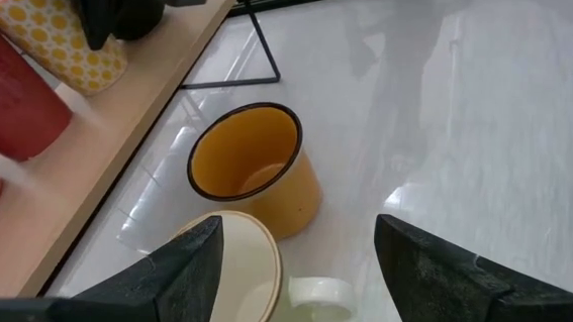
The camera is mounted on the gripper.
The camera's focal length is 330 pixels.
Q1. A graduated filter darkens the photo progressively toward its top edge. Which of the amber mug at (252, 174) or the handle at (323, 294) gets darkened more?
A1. the amber mug

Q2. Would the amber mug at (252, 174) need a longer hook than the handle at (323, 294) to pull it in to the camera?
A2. yes

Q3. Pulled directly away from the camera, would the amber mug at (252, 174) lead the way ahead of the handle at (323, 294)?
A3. yes

